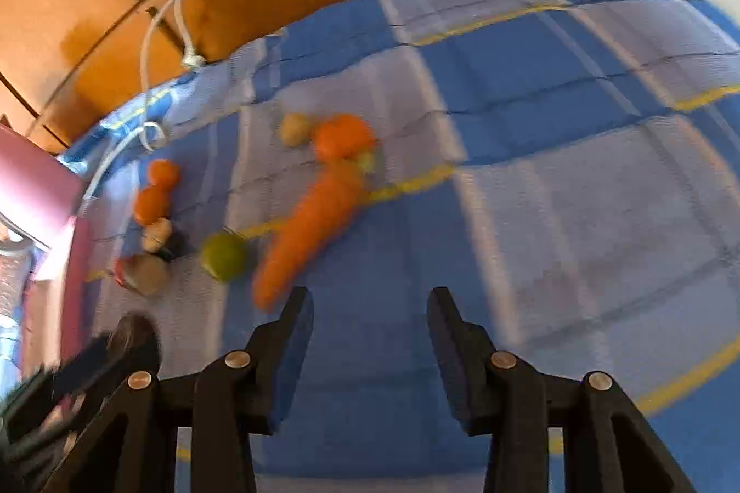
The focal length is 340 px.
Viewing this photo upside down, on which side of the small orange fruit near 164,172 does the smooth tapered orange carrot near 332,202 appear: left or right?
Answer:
left
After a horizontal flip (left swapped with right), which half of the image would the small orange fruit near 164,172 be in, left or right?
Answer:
right
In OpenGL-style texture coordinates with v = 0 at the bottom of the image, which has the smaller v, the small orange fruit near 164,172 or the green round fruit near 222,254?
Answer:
the green round fruit
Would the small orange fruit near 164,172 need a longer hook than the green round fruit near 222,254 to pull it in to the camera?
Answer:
yes
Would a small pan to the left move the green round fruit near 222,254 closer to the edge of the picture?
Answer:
no
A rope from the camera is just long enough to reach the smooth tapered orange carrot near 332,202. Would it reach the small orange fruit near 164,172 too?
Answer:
no
